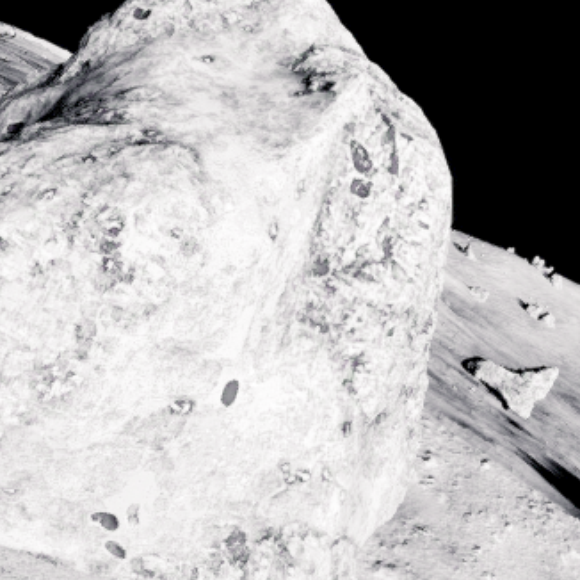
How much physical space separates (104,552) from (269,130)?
5.19 feet

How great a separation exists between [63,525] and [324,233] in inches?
52.5

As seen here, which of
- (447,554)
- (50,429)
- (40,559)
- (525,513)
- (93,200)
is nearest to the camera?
(93,200)

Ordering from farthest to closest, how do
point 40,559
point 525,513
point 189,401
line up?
point 525,513
point 40,559
point 189,401

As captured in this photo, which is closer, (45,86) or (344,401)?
(344,401)

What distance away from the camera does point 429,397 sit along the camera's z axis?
535cm

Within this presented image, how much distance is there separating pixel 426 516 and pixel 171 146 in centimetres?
255

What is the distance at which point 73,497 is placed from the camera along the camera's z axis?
6.53ft

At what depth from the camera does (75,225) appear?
5.18 feet

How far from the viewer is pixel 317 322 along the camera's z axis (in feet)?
7.31

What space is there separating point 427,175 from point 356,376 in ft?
2.97

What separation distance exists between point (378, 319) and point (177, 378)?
2.82 ft

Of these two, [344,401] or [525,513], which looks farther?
[525,513]

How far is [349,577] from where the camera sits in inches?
98.8

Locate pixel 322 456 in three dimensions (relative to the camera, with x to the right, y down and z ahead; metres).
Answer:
(0.14, 0.65, 2.31)

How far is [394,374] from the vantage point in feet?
8.33

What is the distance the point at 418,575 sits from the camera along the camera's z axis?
9.43ft

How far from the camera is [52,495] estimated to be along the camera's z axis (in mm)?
1973

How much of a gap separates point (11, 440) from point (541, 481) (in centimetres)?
434

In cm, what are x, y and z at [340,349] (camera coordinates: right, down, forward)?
(21, 23, 229)

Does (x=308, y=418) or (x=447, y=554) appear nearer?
(x=308, y=418)

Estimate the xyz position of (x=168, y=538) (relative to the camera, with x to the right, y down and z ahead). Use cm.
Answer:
(-42, 86, 213)

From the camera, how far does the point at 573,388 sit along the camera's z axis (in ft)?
255
